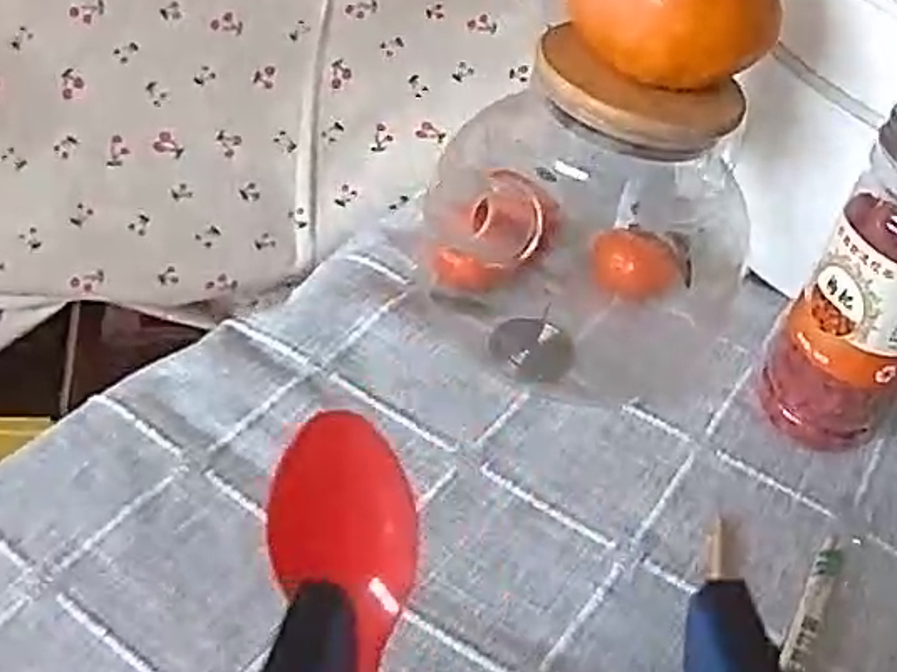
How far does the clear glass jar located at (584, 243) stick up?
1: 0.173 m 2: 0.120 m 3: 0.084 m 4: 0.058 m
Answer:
2
